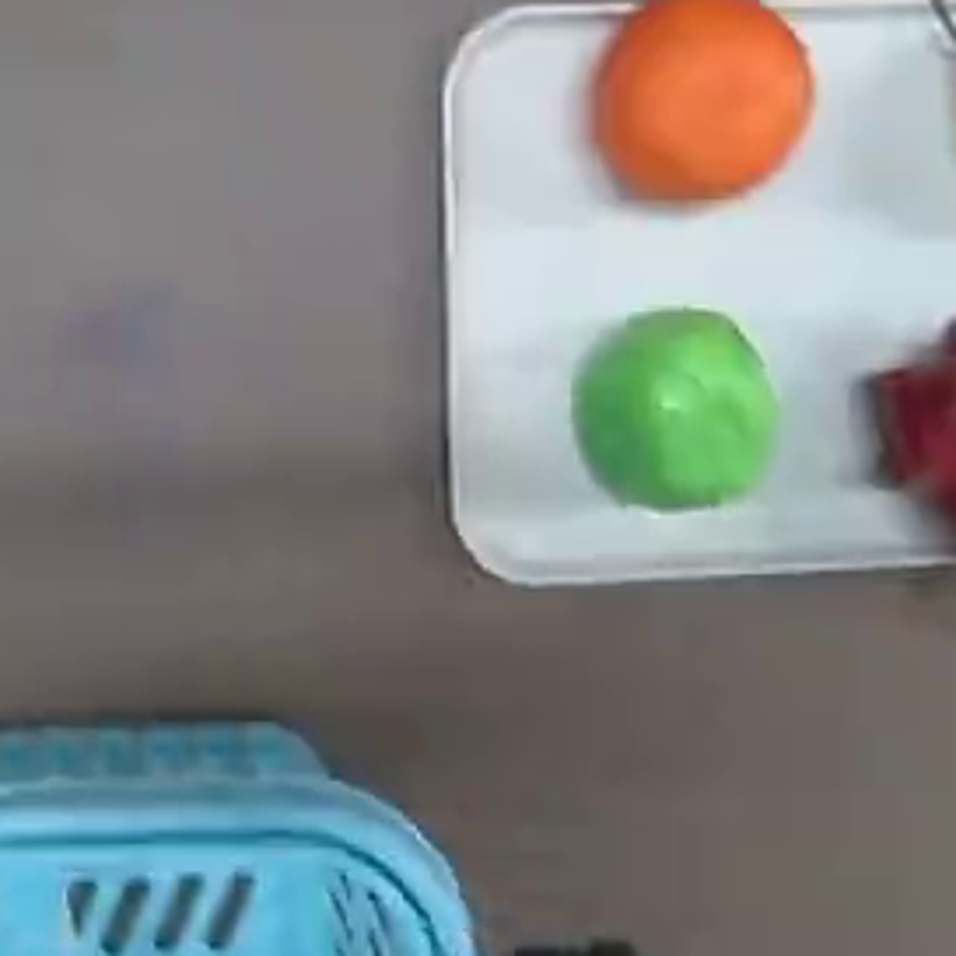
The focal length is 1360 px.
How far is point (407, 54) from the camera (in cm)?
51.3
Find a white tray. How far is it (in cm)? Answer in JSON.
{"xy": [887, 236], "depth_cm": 53.2}
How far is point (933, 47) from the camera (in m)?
0.519
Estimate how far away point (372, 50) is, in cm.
51.2
